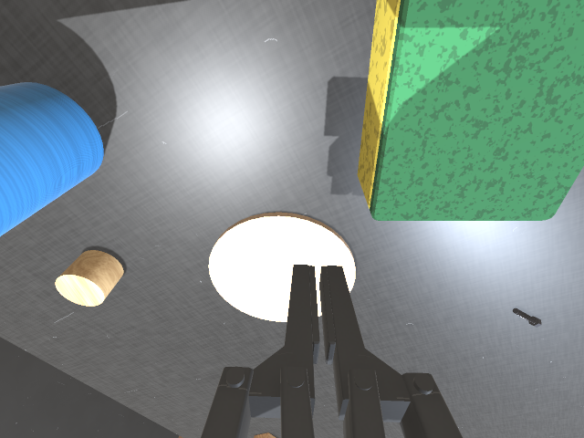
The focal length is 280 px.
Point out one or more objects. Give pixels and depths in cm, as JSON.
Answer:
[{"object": "bolt", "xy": [528, 318], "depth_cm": 19.8}, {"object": "cylinder", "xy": [89, 278], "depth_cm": 16.9}, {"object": "coaster", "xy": [269, 259], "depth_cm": 17.8}, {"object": "sponge", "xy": [473, 109], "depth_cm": 8.9}]

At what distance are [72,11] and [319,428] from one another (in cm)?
41.6

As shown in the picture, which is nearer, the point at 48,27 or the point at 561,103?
the point at 561,103

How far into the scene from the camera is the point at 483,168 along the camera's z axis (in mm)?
100

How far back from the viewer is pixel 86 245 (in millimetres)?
183

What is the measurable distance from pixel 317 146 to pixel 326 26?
0.049 meters

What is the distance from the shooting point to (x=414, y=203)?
109mm

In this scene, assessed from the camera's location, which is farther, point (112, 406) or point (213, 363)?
point (112, 406)

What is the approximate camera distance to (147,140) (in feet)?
0.464

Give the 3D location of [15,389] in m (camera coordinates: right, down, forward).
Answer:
(-0.416, 0.256, 0.420)

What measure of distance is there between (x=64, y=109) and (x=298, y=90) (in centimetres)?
10.5

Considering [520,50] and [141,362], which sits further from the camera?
[141,362]

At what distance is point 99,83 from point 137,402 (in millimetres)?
337

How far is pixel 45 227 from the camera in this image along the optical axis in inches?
6.93

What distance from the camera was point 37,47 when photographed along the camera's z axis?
0.120 m

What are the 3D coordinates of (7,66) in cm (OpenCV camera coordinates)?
(-12.7, -6.8, 12.5)

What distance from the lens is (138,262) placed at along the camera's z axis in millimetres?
190

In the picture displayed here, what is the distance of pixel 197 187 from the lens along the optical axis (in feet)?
0.509
